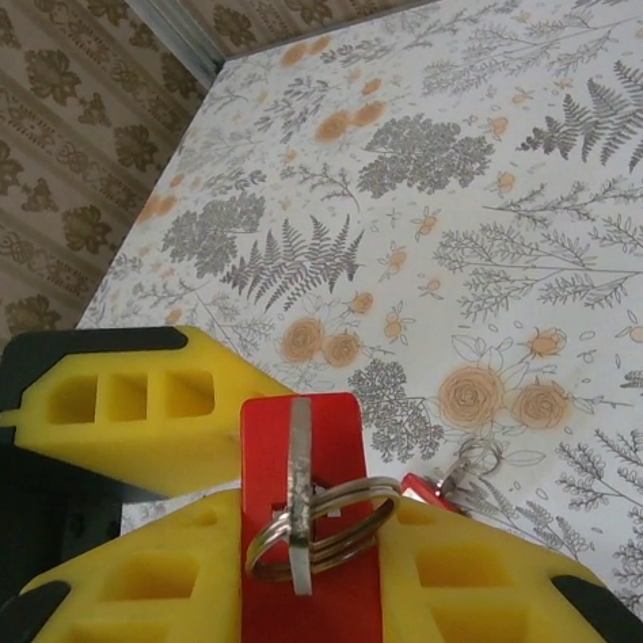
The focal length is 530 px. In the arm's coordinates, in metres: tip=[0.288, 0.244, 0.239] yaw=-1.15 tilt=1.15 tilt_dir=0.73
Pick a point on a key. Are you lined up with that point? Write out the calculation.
Key: at (299, 467)
Going straight down, the gripper lands at: (309, 518)
Offset right in the image ≈ 0.014 m
Offset up in the image ≈ -0.001 m
Image right, in the arm's axes = (cos(yaw), sin(yaw)) = (cos(-1.15), sin(-1.15)) = (0.408, -0.913)
Image up, in the arm's axes = (-sin(yaw), cos(yaw)) = (0.913, 0.408)
Move = offset right × image right + offset up × image up = 0.014 × (0.408, -0.913) + (-0.001) × (0.913, 0.408) = (0.005, -0.013) m
New position = tip + move = (0.288, 0.244) + (0.005, -0.013) = (0.293, 0.231) m
Distance to move = √(0.005² + (-0.013)²) = 0.014 m
Lined up (within 0.02 m)? 0.014 < 0.02, so yes
